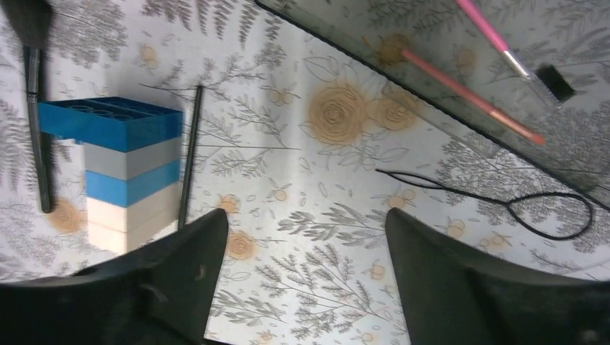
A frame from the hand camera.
gripper tip distance to the pink pencil at (441, 77) ... 0.13 m
sideways move to the brush at (28, 18) ... 0.21 m left
the brush at (28, 18) approach depth from fingertips ... 0.16 m
